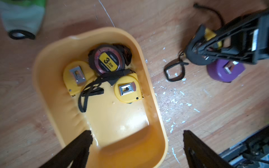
the storage box at pixel (50, 102) left/right of gripper = left
fingers to the storage box at pixel (50, 102) forward along the gripper's axis = 0.06 m
